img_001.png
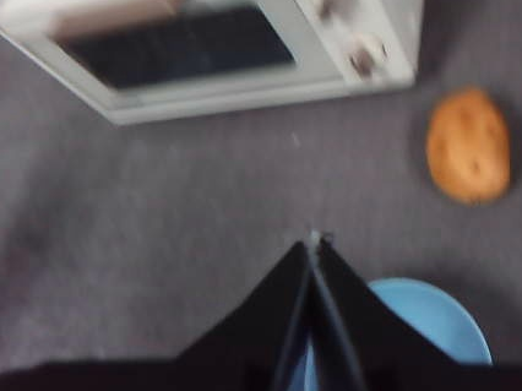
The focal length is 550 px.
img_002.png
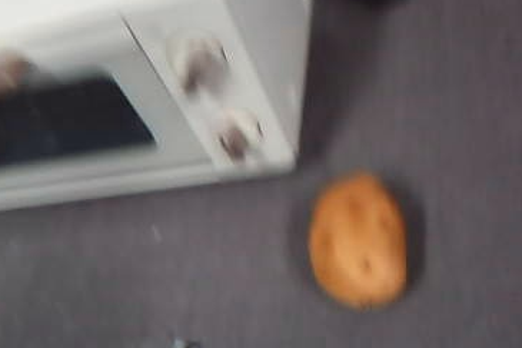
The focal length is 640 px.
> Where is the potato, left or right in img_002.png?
Right
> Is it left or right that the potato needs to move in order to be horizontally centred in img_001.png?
Left
